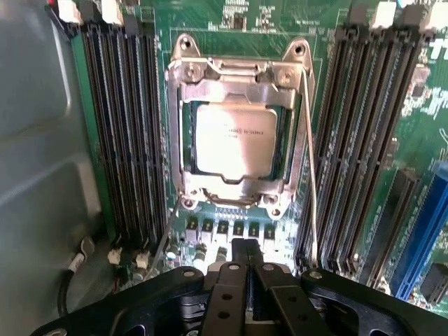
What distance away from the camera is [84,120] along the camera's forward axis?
0.548ft

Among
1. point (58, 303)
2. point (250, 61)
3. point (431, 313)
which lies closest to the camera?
point (431, 313)

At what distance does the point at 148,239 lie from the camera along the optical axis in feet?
0.643

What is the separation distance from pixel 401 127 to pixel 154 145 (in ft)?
0.452

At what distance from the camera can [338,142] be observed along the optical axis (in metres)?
0.148

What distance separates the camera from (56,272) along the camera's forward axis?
0.163 meters

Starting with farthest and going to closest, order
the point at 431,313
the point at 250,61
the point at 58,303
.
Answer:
the point at 58,303, the point at 250,61, the point at 431,313

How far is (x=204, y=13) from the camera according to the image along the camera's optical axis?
133 mm

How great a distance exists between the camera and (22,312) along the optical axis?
14.1 cm

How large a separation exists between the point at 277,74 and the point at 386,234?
0.386ft

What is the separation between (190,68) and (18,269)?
5.16 inches

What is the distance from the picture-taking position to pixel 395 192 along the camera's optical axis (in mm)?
157

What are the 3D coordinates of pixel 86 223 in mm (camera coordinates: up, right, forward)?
(-36, -94, 188)

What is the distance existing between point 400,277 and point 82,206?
8.44 inches

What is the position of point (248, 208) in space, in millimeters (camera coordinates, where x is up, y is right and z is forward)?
(-24, 16, 178)

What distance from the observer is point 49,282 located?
158mm

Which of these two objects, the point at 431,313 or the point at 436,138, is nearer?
the point at 431,313

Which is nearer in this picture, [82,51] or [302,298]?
[302,298]

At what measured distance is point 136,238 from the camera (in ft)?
0.649

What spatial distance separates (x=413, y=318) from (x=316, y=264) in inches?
4.07

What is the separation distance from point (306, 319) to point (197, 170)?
10.6 cm

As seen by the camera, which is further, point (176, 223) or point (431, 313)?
point (176, 223)

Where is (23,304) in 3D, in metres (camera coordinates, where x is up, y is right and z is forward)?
(-0.069, -0.104, 0.141)
